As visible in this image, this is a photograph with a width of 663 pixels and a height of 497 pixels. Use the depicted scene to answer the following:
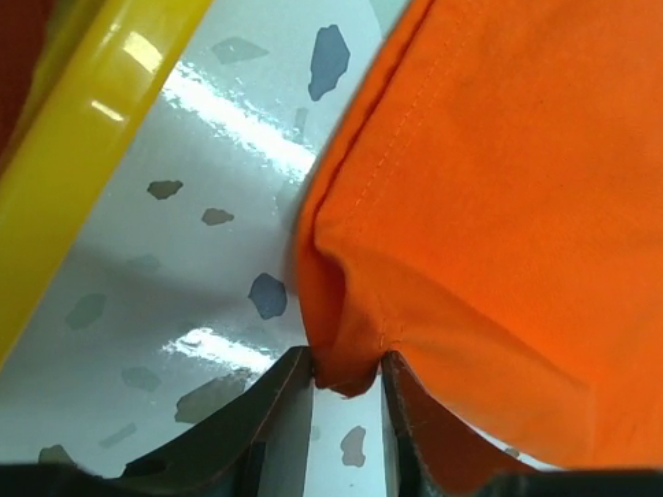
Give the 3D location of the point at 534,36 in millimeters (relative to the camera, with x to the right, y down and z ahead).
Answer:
(74, -77, 191)

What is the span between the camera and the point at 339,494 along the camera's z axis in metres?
0.206

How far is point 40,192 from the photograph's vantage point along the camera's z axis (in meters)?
0.078

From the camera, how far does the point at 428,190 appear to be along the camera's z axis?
0.612 ft

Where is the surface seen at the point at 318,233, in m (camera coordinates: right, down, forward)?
(-0.004, -0.005, 0.169)

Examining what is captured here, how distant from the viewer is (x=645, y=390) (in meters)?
0.278

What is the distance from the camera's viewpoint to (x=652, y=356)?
276 mm

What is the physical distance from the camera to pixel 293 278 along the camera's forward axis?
174 mm

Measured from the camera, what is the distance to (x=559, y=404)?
23.5 centimetres

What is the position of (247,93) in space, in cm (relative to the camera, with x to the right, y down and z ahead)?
(-2.3, -4.3, 15.2)

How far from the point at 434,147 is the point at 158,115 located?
9.0cm

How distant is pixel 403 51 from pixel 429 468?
0.453ft

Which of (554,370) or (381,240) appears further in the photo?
(554,370)

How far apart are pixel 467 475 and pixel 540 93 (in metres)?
0.171

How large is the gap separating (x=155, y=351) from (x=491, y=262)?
0.127 m

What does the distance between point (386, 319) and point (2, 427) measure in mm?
114

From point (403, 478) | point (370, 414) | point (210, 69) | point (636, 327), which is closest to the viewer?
point (403, 478)

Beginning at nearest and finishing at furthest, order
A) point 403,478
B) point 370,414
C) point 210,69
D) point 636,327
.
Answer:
point 403,478 → point 210,69 → point 370,414 → point 636,327

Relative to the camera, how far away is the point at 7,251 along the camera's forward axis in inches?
3.07

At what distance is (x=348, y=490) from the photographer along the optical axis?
208mm

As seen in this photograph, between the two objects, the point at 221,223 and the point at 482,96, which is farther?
the point at 482,96

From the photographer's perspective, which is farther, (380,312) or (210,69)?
(380,312)
